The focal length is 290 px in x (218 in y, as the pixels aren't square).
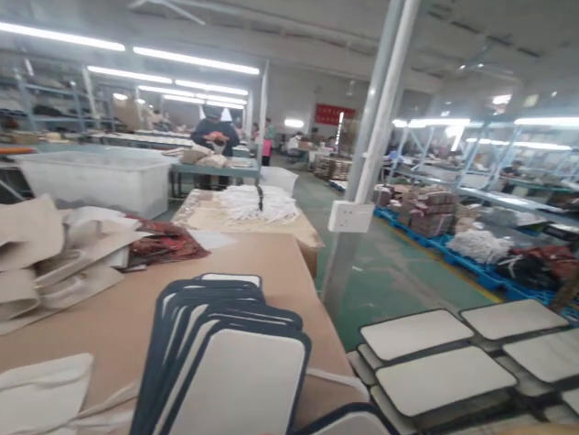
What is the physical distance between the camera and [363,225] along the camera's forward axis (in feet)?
2.023

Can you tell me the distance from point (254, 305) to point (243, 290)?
2.11 inches

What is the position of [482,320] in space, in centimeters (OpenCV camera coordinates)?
(59.2, 42.0, 78.4)

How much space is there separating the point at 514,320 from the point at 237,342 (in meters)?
0.878

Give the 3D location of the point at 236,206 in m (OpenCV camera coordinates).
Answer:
(-0.287, -0.072, 1.677)

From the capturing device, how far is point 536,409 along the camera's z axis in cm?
53.0

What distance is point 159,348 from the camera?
1.387ft

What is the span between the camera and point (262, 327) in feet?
1.367

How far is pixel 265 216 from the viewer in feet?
5.446

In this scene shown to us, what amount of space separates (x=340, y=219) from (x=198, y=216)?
3.812ft

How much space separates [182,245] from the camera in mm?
1087

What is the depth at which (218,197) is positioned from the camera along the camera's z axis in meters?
1.893

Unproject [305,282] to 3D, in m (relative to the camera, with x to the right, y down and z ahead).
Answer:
(0.052, 0.268, 0.864)

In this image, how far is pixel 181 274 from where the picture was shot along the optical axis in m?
0.903

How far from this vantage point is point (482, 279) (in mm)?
2469
